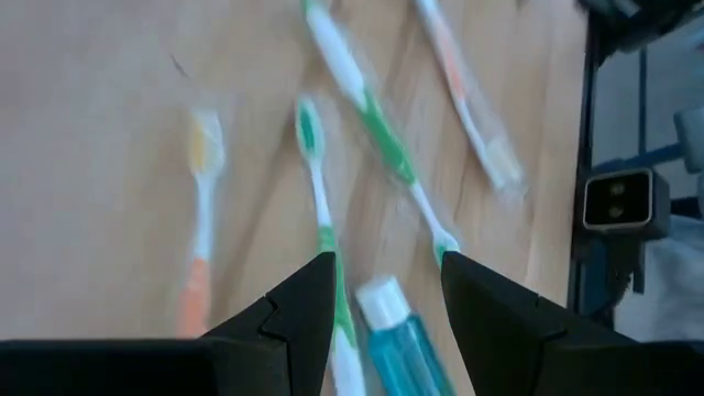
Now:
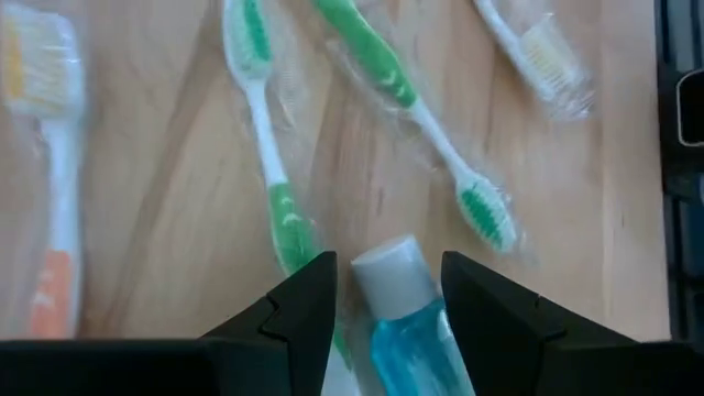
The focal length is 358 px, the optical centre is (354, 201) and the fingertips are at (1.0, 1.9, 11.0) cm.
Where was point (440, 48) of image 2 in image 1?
[433, 146]
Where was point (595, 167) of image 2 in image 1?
[526, 236]
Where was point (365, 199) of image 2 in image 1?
[375, 243]
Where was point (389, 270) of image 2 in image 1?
[380, 295]
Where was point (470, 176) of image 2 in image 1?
[442, 235]
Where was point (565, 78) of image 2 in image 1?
[511, 175]
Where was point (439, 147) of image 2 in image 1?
[425, 214]
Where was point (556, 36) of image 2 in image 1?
[509, 145]
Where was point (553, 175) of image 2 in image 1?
[498, 240]
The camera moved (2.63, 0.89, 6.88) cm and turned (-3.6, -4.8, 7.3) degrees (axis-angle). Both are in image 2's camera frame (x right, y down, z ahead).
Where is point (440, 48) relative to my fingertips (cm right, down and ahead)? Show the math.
In image 1: (433, 146)
Lens distortion: small
With the camera's turn undone = (433, 146) rotated by (3.6, 4.8, -7.3) degrees = (457, 109)
Disparity in y = 109 − 48 = 61 px
Pixels from centre = 109 − 201 = -92 px
Depth = (focal length × move down − pixels from centre × move ahead) ÷ disparity = (358 × 0.89 − (-92) × 6.88) ÷ 61 = (318.62 − (-632.96)) ÷ 61 = 951.58 ÷ 61 = 15.6 cm
Right of the camera = (x − centre x) × depth ÷ focal length = (440 − 354) × 15.6 ÷ 358 = 3.7 cm
Down from the camera = (y − centre y) × depth ÷ focal length = (48 − 201) × 15.6 ÷ 358 = -6.7 cm
From the fingertips = (right, down, depth) − fingertips = (3.7, -6.7, 15.6) − (1.0, 1.9, 11.0) = (2.7, -8.6, 4.6) cm
Between the fingers? no
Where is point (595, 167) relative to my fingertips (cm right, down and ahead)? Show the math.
In image 1: (526, 236)
Lens distortion: small
With the camera's turn undone = (526, 236) rotated by (3.6, 4.8, -7.3) degrees = (566, 190)
Disparity in x = 566 − 595 = -29 px
Pixels from centre = 566 − 354 = 212 px
Depth = (focal length × move right − pixels from centre × move ahead) ÷ disparity = (358 × 2.63 − 212 × 6.88) ÷ (-29) = (941.54 − 1458.56) ÷ (-29) = -517.02 ÷ (-29) = 17.8 cm
Right of the camera = (x − centre x) × depth ÷ focal length = (595 − 354) × 17.8 ÷ 358 = 12.0 cm
Down from the camera = (y − centre y) × depth ÷ focal length = (167 − 201) × 17.8 ÷ 358 = -1.7 cm
From the fingertips = (right, down, depth) − fingertips = (12.0, -1.7, 17.8) − (1.0, 1.9, 11.0) = (11.0, -3.6, 6.8) cm
Between the fingers? no
